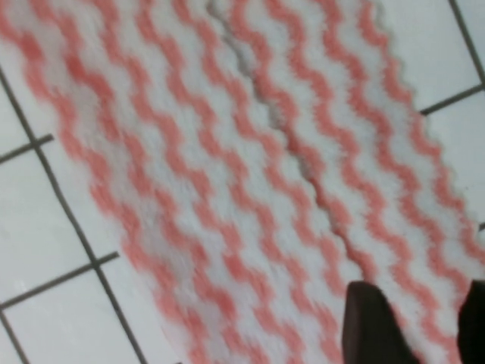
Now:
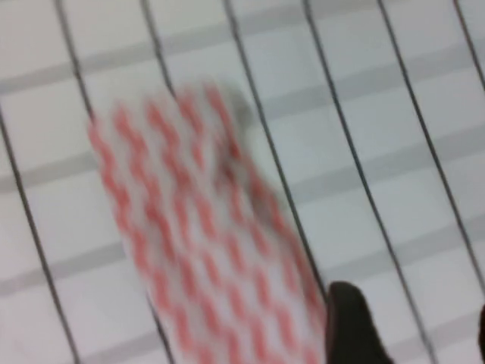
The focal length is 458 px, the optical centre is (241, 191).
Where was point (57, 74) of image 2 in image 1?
out of view
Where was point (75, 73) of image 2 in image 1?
out of view
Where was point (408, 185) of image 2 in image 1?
out of view
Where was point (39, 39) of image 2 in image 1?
out of view
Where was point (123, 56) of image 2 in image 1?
out of view
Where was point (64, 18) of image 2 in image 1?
out of view
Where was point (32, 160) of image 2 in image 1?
out of view
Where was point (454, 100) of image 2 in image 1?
out of view
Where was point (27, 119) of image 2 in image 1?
out of view
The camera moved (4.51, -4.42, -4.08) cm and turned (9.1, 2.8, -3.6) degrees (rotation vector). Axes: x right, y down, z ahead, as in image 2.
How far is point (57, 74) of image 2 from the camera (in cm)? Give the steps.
In image 1: out of view, so can't triangulate
Depth ≈ 20.9 cm
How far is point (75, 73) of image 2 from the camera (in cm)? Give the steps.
In image 1: out of view, so can't triangulate
Depth ≈ 21.2 cm
